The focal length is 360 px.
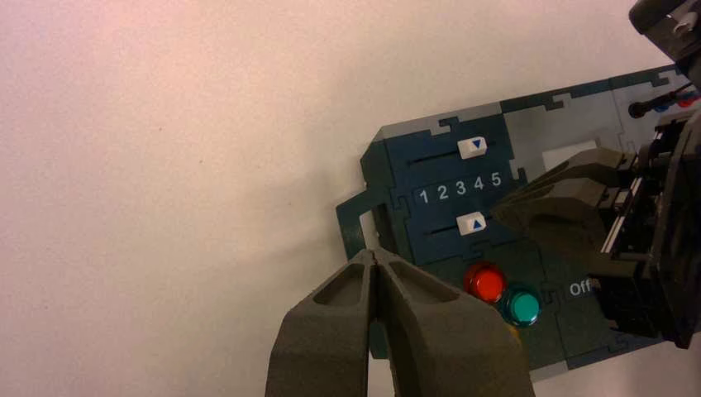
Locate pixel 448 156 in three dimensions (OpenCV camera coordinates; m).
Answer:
(0.076, -0.035, 0.277)

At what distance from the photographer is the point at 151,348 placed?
0.329 meters

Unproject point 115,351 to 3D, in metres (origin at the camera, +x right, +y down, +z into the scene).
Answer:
(-0.215, 0.138, 0.326)

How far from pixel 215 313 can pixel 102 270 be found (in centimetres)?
11.1

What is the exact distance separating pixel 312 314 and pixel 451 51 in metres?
0.363

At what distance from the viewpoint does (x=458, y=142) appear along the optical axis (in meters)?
0.274

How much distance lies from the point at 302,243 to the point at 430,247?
0.430ft

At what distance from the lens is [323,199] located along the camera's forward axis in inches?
13.87

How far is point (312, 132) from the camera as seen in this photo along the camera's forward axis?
355 mm

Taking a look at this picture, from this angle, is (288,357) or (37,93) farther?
(37,93)

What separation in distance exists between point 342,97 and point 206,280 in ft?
0.730

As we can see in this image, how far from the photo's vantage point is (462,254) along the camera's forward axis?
273 mm

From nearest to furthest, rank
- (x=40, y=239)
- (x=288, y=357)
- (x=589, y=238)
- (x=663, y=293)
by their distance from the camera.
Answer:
(x=288, y=357)
(x=663, y=293)
(x=589, y=238)
(x=40, y=239)

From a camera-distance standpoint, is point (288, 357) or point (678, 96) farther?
point (678, 96)

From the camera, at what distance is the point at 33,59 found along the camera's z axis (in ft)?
1.106

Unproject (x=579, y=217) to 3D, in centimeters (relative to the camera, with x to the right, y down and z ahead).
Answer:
(12.7, 0.9, 19.6)

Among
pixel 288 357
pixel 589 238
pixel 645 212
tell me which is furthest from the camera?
pixel 589 238

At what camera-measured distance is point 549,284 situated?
0.280m

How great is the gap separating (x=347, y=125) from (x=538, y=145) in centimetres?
17.3

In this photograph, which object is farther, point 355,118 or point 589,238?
point 355,118

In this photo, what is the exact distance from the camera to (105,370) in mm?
324

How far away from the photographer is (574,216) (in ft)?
0.653

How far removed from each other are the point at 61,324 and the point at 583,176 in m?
0.436
